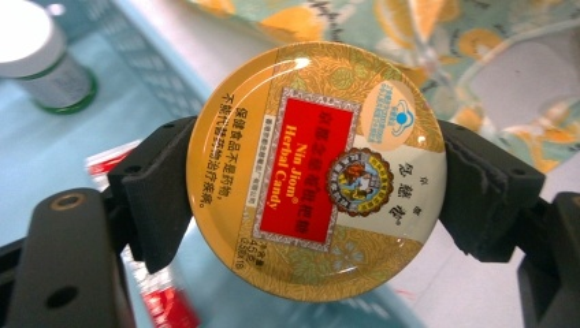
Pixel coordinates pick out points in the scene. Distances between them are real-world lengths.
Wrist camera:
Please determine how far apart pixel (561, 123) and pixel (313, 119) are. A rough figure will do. approx. 10 inches
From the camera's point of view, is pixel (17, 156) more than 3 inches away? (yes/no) yes
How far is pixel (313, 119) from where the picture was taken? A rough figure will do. approx. 3 inches
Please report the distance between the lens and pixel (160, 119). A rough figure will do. approx. 8 inches
